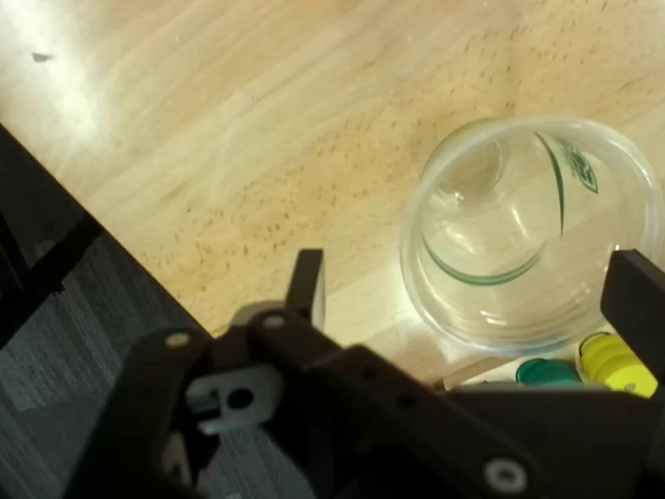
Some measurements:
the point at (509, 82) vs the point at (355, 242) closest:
point at (509, 82)
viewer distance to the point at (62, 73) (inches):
10.5
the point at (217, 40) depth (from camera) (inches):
10.1
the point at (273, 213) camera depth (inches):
11.6
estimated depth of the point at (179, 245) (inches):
12.0
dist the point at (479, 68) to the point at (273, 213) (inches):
5.3
